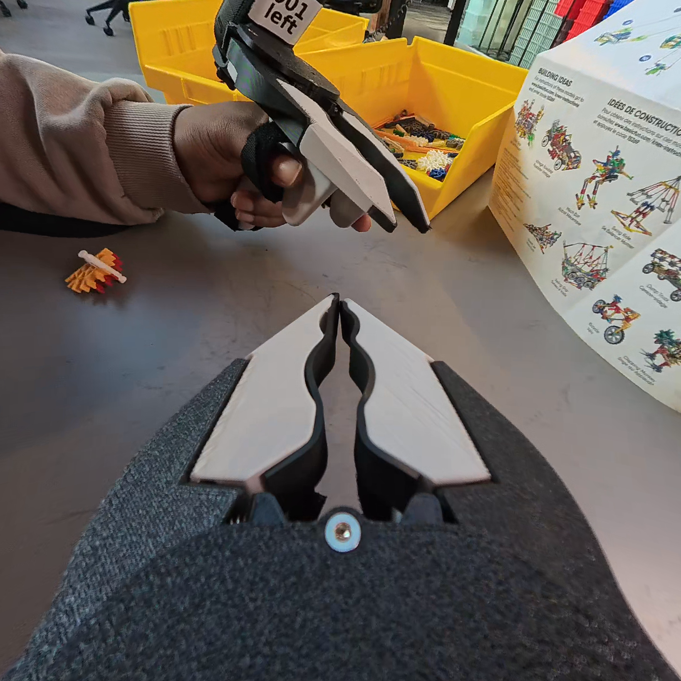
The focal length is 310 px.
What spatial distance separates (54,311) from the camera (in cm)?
21.9

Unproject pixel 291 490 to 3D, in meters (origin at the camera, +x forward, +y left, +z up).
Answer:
(0.071, 0.011, -0.034)

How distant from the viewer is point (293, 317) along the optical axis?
24.2 centimetres

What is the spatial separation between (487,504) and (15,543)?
20.5cm

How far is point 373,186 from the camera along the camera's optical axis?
0.157 meters

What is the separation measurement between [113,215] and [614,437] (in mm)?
418

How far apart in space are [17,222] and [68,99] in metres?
0.111

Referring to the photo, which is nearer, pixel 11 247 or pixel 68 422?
pixel 68 422

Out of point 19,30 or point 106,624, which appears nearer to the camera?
point 106,624

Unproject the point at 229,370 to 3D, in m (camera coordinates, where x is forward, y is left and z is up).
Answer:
(0.093, 0.033, -0.009)

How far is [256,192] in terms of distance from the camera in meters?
0.230

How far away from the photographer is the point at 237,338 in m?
0.225

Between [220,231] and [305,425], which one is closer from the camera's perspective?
[305,425]

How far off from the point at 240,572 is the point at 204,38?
661 millimetres

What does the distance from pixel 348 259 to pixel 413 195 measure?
115 mm

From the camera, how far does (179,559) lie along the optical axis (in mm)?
49

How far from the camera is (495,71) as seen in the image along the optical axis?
42.8cm

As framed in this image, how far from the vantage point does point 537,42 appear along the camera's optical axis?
149.77 inches

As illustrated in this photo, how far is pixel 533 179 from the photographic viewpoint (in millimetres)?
284

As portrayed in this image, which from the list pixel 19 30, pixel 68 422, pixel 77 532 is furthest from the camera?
pixel 19 30

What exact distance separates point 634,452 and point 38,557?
1.116ft

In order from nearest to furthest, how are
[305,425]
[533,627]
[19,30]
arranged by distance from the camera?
[533,627] < [305,425] < [19,30]

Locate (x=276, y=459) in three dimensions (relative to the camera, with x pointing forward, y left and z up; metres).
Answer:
(0.068, 0.014, -0.026)
